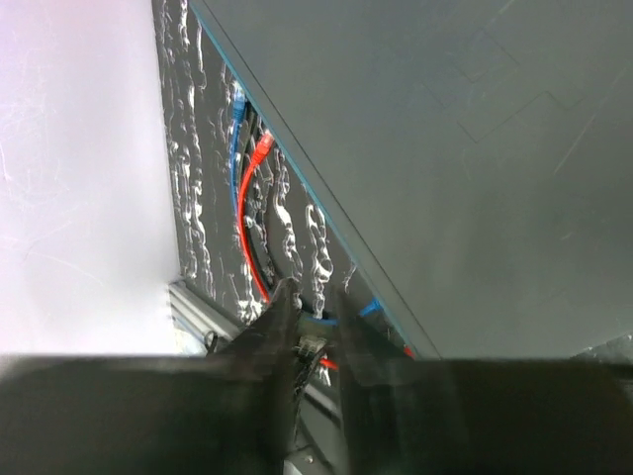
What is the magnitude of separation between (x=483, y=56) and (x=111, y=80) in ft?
1.986

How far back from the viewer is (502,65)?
18.2cm

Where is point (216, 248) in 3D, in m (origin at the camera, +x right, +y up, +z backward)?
(-0.152, -0.010, -0.563)

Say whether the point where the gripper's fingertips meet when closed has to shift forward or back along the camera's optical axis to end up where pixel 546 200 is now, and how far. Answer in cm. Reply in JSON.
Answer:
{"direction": "forward", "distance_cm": 3.0}

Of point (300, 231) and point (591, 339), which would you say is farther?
point (300, 231)

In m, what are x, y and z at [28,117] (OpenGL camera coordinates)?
(-0.419, 0.178, -0.548)

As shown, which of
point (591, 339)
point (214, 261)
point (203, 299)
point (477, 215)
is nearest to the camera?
point (591, 339)

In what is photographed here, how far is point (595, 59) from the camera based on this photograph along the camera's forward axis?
6.10 inches

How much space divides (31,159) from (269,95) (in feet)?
1.480

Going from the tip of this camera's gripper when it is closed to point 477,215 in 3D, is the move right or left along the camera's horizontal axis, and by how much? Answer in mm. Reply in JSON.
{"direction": "right", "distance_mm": 86}

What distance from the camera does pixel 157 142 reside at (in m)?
0.648

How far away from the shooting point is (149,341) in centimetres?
76.0

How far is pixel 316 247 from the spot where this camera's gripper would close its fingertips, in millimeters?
237

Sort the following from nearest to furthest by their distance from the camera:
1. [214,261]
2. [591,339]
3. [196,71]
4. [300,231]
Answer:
1. [591,339]
2. [300,231]
3. [196,71]
4. [214,261]

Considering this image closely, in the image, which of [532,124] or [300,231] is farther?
[300,231]

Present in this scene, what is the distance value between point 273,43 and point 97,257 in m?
0.524

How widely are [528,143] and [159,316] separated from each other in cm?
73.7

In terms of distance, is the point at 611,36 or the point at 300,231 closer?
the point at 611,36

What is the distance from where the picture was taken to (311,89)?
284 mm

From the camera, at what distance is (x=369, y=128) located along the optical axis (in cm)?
25.0

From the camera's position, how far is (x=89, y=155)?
1.999 ft

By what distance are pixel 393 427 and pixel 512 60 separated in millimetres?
183

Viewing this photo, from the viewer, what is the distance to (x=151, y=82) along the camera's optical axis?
2.032 feet

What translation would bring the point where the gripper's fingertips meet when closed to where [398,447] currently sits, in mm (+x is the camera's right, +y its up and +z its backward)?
(14, -13, 88)

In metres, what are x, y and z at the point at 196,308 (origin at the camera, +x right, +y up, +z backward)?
(-0.215, -0.115, -0.671)

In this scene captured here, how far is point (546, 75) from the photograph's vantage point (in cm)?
16.9

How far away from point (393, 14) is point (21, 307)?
2.230 feet
